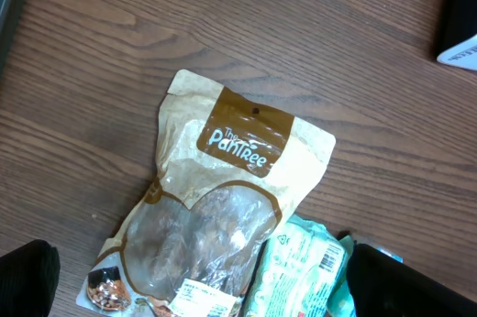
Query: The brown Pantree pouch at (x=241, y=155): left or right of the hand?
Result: right
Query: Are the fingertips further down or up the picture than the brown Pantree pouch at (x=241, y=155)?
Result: down
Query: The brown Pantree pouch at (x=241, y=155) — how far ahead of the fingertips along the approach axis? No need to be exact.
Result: 6 in
